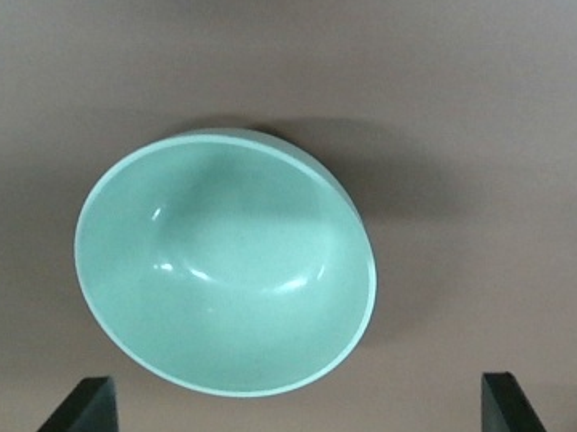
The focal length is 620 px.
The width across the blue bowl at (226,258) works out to thirteen centimetres.
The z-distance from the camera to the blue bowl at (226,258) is thirty-two centimetres.
